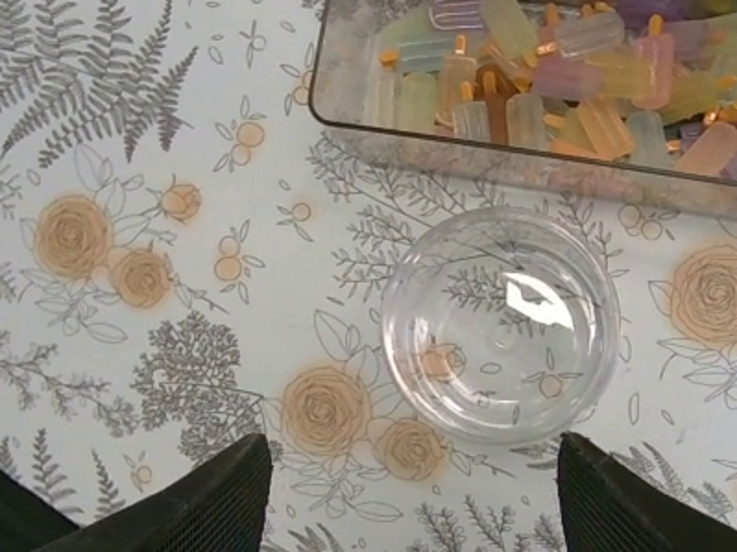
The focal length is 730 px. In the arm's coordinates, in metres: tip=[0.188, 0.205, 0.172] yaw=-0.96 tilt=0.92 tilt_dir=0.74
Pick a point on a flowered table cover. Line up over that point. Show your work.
Flowered table cover: pixel (108, 253)
Spot straight below the gripper: (484, 415)
Offset right in the picture ≈ -0.174 m
Offset up in the picture ≈ 0.074 m
Picture right, in the arm's axes = (cos(yaw), sin(yaw)) = (cos(-0.96), sin(-0.96)) = (0.574, -0.819)
Picture up, in the arm's axes = (-sin(yaw), cos(yaw)) = (0.819, 0.574)
Move = offset right × picture right + offset up × picture up = -0.174 × (0.574, -0.819) + 0.074 × (0.819, 0.574) = (-0.039, 0.185) m
New position = tip + move = (0.188, 0.205) + (-0.039, 0.185) = (0.149, 0.390) m
Distance to move = √((-0.039)² + 0.185²) = 0.189 m
Lined up before the move (within 0.02 m)? 0.189 ≥ 0.02, so no
